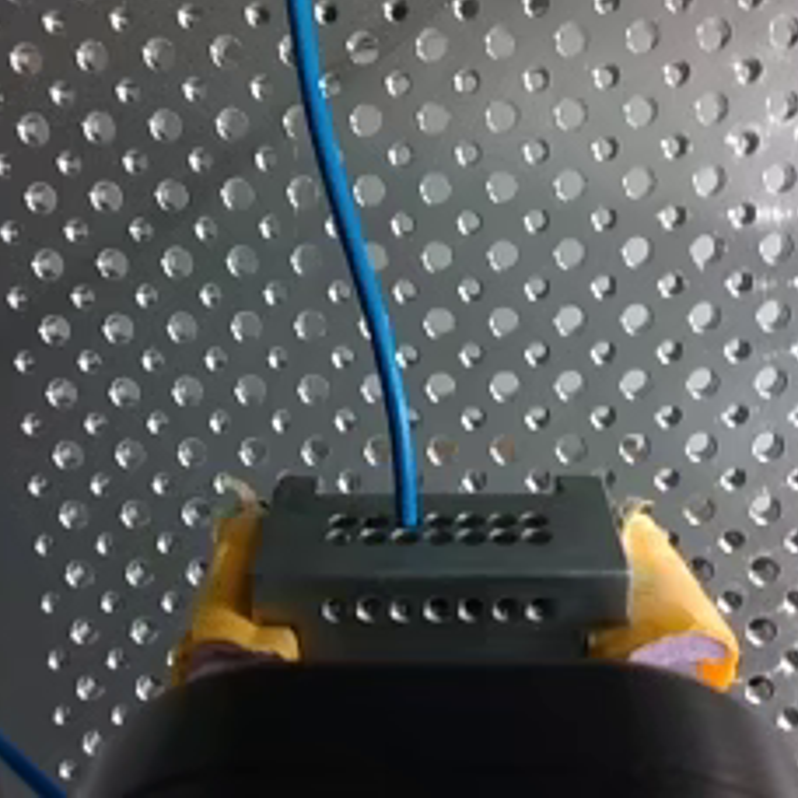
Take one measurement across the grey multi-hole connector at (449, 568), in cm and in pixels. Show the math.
Physical size ≈ 4.1 cm
Edges: (253, 568), (624, 568)
Size in pixels = 624 - 253 = 371 px
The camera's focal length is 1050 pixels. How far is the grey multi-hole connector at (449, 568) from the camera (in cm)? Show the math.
Distance = focal length × physical size / size in pixels = 1050 × 4.1 / 371 = 11.6 cm
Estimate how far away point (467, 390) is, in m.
0.33
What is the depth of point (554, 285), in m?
0.32
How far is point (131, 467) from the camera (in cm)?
33.8
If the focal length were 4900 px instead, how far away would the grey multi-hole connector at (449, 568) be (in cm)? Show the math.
Distance = focal length × physical size / size in pixels = 4900 × 4.1 / 371 = 54.2 cm
